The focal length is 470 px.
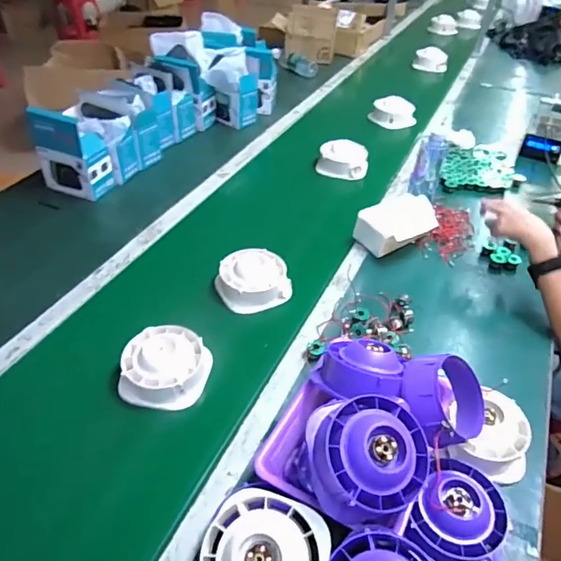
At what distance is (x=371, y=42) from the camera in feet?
6.532

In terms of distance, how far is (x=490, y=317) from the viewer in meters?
0.926

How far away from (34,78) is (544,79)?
2.168m

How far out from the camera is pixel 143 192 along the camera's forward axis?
120.6 cm

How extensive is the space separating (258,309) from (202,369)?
193 mm

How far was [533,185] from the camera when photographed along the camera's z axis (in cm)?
127.2

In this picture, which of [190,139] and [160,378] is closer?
[160,378]

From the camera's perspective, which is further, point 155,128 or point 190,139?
point 190,139

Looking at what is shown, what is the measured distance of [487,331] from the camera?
0.933 metres

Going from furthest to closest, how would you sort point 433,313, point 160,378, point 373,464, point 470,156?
point 470,156 > point 433,313 > point 160,378 > point 373,464

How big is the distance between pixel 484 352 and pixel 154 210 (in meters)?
0.822

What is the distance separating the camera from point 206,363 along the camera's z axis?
2.529ft

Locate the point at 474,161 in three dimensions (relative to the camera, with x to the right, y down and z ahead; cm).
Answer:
(54.8, -33.6, 133.2)

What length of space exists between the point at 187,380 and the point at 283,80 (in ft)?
4.191

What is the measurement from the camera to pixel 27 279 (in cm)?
100.1

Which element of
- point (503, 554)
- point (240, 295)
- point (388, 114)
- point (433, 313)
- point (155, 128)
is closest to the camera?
point (503, 554)

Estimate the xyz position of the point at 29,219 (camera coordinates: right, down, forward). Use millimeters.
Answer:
(-561, -135, 1066)

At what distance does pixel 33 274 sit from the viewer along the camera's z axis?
39.75 inches

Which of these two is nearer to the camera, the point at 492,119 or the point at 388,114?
the point at 388,114

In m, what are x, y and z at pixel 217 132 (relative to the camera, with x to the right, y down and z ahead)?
(-0.191, -0.448, 1.453)

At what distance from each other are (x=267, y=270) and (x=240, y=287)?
63 millimetres

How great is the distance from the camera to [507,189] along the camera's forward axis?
1251 mm

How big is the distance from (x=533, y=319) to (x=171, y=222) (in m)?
0.788
